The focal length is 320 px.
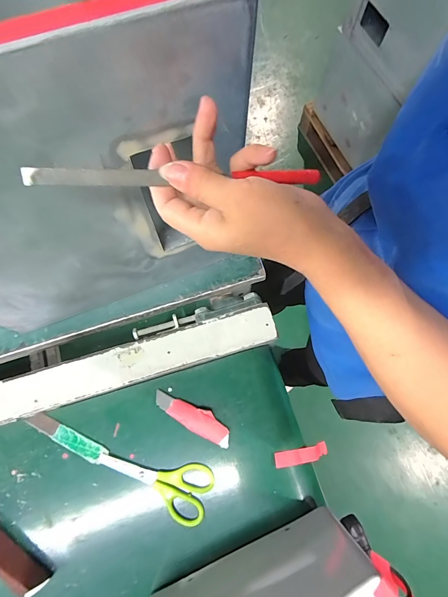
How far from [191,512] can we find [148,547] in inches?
2.30

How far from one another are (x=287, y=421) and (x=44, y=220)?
337mm

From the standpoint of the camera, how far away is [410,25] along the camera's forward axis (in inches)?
35.33

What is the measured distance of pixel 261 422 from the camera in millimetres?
382

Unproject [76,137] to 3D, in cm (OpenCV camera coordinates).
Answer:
(-9.2, -10.0, 19.9)

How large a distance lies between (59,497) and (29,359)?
7.79 inches

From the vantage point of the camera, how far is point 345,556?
256 mm

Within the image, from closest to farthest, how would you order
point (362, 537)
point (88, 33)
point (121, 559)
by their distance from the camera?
1. point (88, 33)
2. point (362, 537)
3. point (121, 559)

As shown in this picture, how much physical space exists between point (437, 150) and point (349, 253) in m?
0.08

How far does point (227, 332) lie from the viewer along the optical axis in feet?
1.34

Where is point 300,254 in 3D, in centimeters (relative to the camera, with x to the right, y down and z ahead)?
(4.4, -2.5, 18.3)

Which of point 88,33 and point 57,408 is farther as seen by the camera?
point 57,408

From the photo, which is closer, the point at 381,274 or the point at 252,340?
the point at 381,274

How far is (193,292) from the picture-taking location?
44.5cm

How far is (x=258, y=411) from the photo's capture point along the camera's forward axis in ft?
1.27

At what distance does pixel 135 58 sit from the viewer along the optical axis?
0.17 metres

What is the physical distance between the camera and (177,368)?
396 millimetres

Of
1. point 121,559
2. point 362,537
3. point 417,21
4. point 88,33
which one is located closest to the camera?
point 88,33

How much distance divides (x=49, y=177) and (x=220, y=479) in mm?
338

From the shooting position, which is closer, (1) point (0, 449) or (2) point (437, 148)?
(2) point (437, 148)

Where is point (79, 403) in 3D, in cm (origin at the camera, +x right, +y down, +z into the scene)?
(-17.7, 12.8, 39.0)

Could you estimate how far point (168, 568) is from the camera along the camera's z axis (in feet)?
1.12
